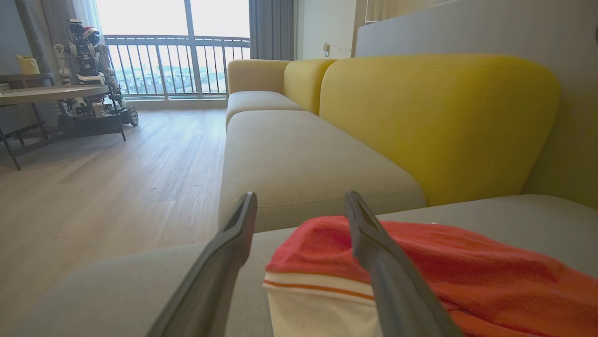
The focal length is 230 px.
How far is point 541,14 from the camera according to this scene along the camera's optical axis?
58.6 centimetres

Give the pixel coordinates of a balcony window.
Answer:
(139, 18)

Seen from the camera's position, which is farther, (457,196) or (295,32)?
(295,32)

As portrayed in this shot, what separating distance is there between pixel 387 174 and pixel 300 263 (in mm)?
508

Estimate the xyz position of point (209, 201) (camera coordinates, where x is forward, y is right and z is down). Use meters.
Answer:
(1.134, -0.438, 0.199)

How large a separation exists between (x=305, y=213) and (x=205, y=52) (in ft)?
10.54

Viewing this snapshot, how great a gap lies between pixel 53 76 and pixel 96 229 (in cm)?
197.9

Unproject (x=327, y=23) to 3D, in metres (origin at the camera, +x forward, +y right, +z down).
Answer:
(1.949, 0.256, -1.187)

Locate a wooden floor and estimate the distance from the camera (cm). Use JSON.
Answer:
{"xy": [117, 178], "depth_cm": 132.3}

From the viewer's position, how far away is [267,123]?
3.666 ft

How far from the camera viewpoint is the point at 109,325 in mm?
243

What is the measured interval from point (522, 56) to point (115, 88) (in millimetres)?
2868

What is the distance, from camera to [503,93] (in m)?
0.52

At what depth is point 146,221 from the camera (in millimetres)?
979

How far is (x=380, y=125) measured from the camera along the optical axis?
85.4 cm

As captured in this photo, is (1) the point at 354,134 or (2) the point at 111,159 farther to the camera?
(2) the point at 111,159

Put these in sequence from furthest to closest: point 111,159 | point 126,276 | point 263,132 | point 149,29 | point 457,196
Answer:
point 149,29, point 111,159, point 263,132, point 457,196, point 126,276

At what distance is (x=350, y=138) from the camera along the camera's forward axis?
970mm

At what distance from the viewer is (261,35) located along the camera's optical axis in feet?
9.80
